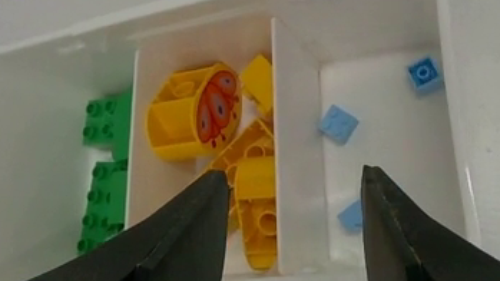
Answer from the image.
Counting only the direction the gripper points, the small blue brick at x=337, y=125 is ahead of the jaw tips by 4.5 in.
The lateral correction needed for the small blue brick at x=337, y=125 is to the right.
